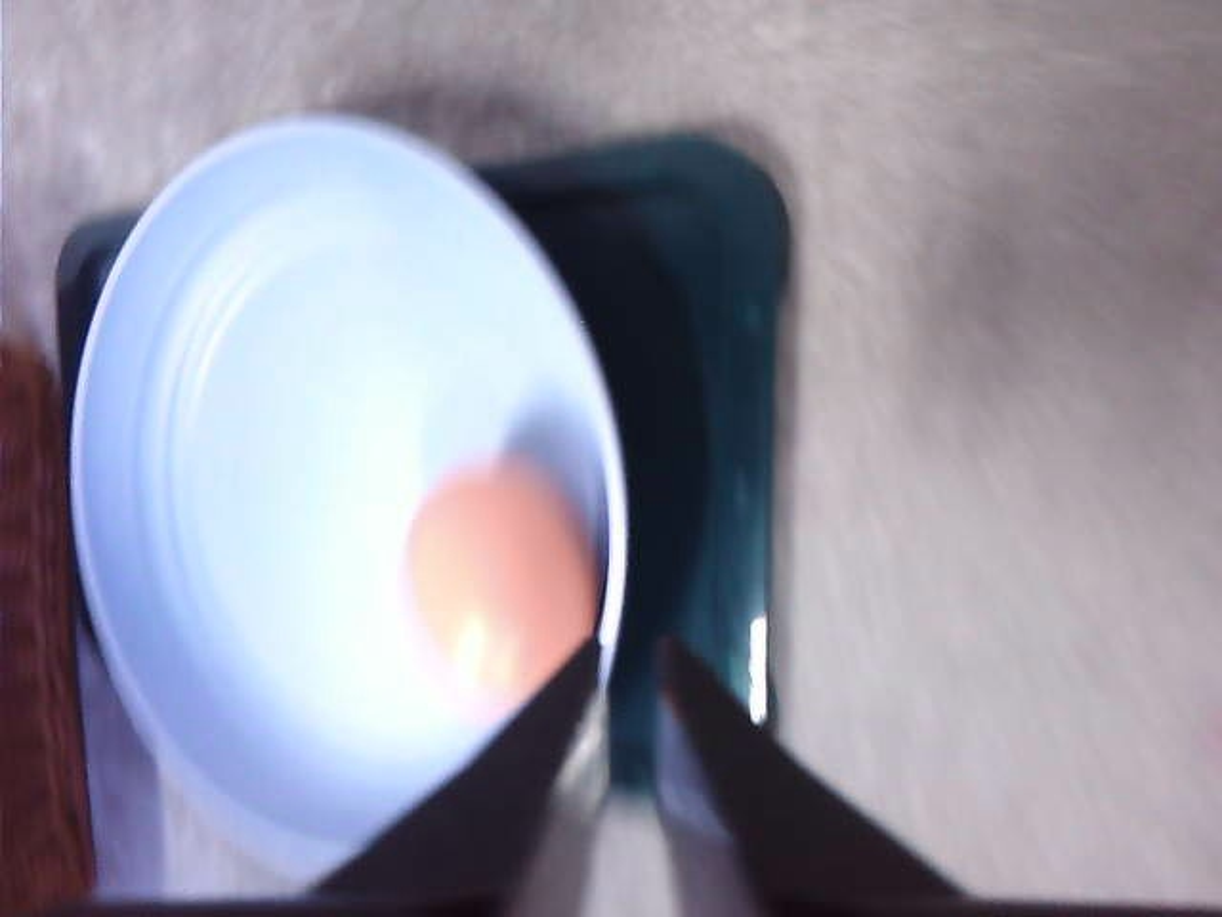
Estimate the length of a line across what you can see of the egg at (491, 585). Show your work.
Physical span ≈ 4.3 cm
Edge pixels: (424, 625), (582, 532)
Span in the image = √((582 − 424)² + (625 − 532)²) = 183 px
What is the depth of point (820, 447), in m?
0.187
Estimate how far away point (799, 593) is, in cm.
19.3
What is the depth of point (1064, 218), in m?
0.160
